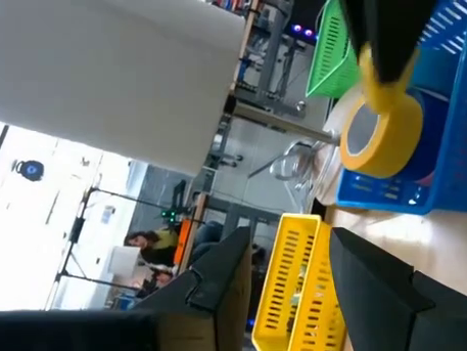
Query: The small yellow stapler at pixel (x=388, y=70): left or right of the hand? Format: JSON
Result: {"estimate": "right"}
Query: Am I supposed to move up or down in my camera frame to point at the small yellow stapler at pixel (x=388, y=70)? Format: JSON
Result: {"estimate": "up"}
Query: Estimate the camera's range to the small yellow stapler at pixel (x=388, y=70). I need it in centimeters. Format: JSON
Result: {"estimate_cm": 17.2}
